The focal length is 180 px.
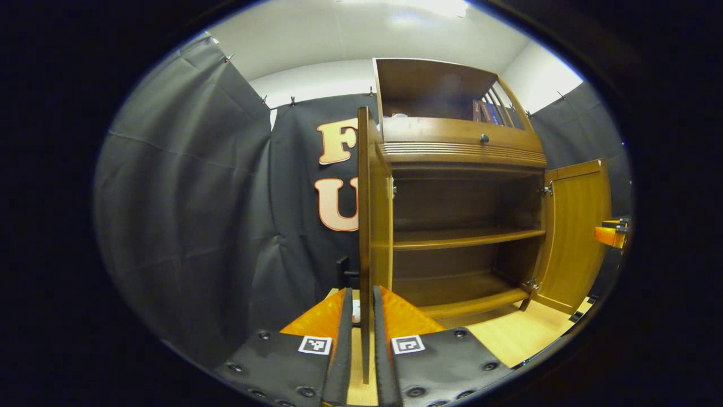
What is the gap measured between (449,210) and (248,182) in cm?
100.4

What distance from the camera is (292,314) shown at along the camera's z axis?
2.869ft

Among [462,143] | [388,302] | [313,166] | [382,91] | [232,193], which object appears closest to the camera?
[388,302]

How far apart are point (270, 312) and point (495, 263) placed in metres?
1.26

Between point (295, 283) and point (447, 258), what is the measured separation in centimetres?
86.7

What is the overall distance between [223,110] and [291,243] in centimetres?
89.9

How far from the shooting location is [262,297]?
30.22 inches

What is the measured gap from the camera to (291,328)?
71 mm

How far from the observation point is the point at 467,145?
402 millimetres

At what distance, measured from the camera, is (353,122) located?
0.99 meters

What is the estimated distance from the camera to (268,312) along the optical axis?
758mm

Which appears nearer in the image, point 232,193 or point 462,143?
point 462,143

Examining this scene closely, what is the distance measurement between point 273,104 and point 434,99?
4.114 feet

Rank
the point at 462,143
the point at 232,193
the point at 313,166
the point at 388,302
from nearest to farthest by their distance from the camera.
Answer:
the point at 388,302, the point at 462,143, the point at 232,193, the point at 313,166

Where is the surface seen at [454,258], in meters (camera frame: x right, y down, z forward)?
(0.440, 0.284, 0.733)

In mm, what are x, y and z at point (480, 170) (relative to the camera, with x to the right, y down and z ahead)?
(333, -110, 417)

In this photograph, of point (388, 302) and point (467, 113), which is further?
point (467, 113)

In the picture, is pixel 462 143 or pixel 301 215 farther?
pixel 301 215

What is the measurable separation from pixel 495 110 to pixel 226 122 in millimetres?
1267

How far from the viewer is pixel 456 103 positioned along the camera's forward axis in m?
0.81

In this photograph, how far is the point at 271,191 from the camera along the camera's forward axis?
97.7 centimetres

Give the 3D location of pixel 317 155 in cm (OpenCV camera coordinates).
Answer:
(-25.7, -33.2, 101.1)

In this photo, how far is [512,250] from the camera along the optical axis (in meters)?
0.57
